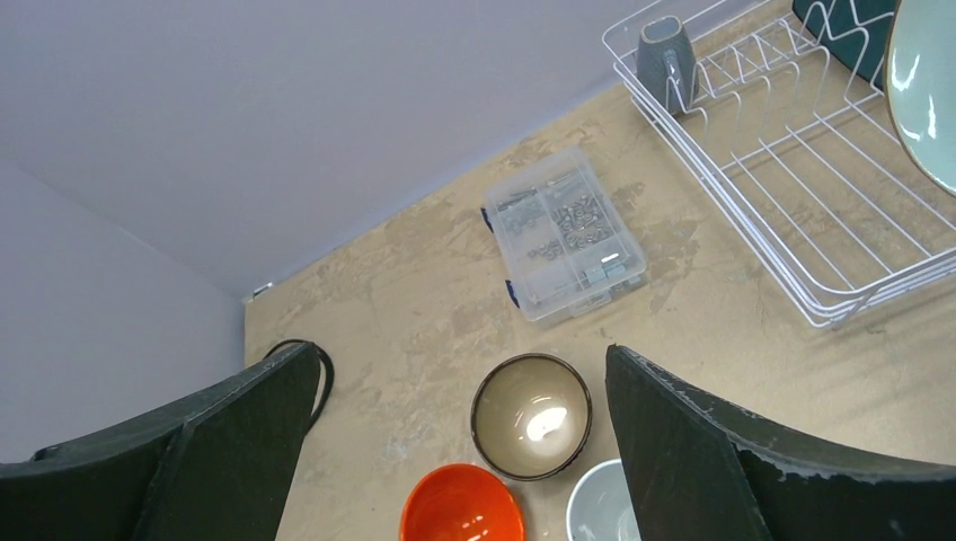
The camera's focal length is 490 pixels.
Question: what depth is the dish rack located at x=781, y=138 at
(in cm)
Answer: Close to 52.7 centimetres.

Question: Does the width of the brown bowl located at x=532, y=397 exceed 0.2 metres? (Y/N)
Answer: N.

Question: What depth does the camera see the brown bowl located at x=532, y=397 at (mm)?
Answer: It's 475 millimetres away.

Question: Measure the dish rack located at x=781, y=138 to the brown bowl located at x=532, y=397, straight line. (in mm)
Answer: About 390 millimetres apart.

